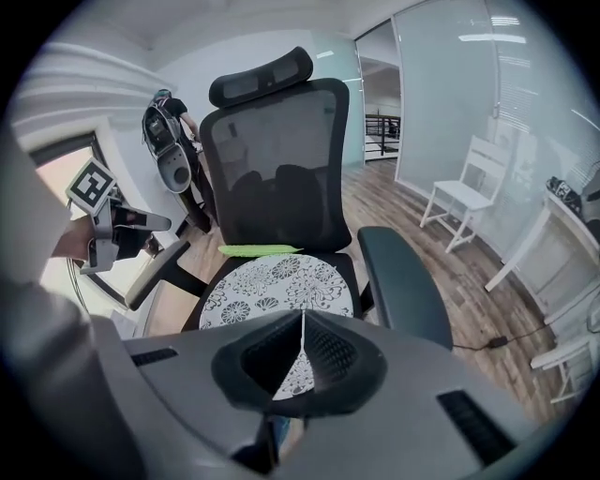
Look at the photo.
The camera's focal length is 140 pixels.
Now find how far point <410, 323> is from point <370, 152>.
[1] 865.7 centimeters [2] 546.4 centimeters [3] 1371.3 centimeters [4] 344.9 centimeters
4
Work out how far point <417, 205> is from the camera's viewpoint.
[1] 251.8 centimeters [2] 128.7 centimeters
2
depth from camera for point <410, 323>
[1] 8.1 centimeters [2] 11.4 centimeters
2
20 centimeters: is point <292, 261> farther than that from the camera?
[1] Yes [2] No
1
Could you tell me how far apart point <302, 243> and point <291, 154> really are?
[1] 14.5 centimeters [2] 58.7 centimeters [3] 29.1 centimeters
3
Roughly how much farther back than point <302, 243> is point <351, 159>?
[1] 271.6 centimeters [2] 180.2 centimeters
2
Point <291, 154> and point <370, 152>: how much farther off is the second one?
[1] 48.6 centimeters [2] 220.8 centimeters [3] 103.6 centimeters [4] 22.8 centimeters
2
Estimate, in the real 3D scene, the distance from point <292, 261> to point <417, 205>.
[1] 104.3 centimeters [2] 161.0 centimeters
2
